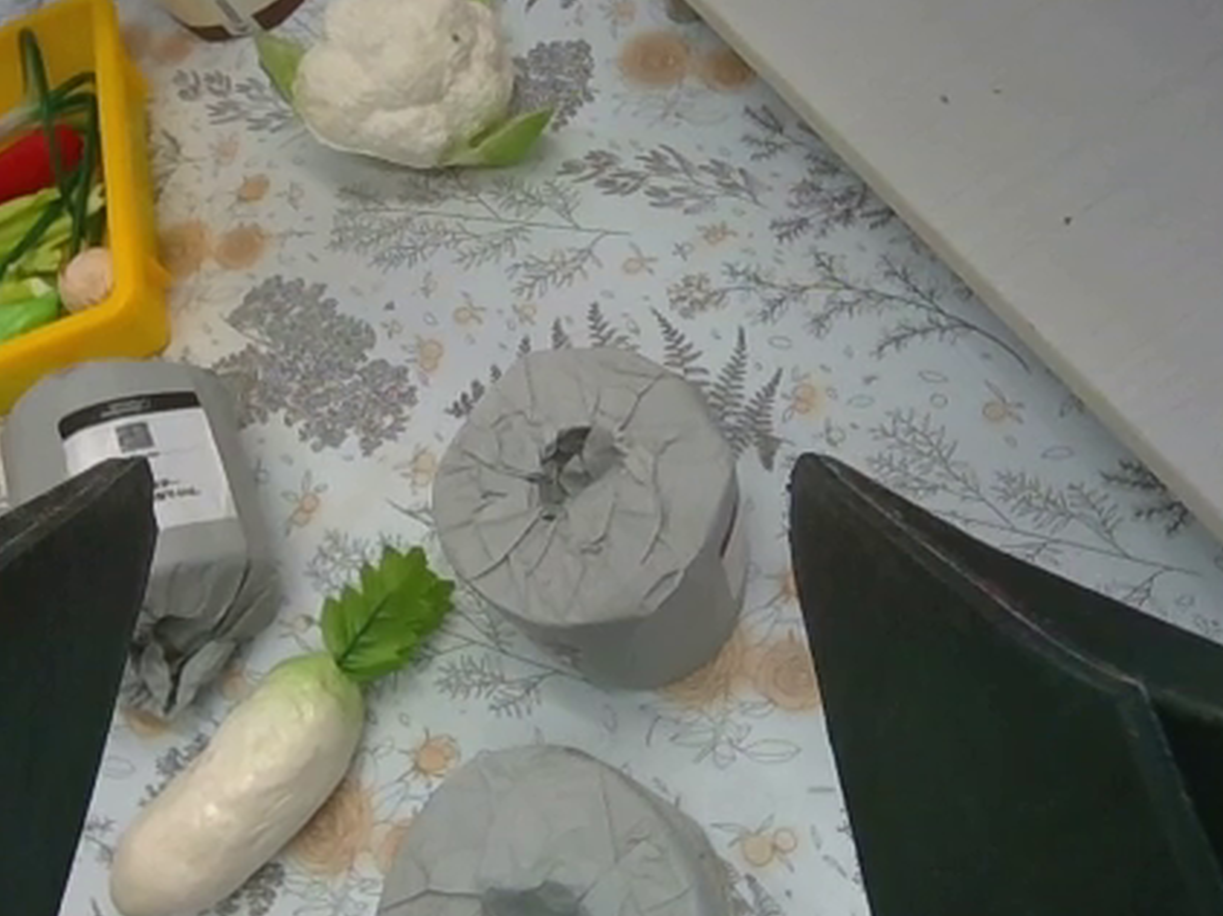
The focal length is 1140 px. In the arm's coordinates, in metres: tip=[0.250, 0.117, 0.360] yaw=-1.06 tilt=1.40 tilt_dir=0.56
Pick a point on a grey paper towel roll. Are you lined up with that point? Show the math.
Grey paper towel roll: pixel (583, 488)
Spot straight below the gripper: (746, 809)
Offset right in the picture ≈ -0.034 m
Offset up in the picture ≈ 0.092 m
Picture right, in the arm's axes = (cos(yaw), sin(yaw)) = (cos(-1.06), sin(-1.06)) = (0.489, -0.872)
Picture up, in the arm's axes = (-sin(yaw), cos(yaw)) = (0.872, 0.489)
Move = offset right · picture right + offset up · picture up = -0.034 · (0.489, -0.872) + 0.092 · (0.872, 0.489) = (0.064, 0.075) m
Goal = tip + move = (0.250, 0.117) + (0.064, 0.075) = (0.314, 0.192) m
Distance to move = √(0.064² + 0.075²) = 0.099 m
Lined up (within 0.02 m)? 0.099 ≥ 0.02, so no
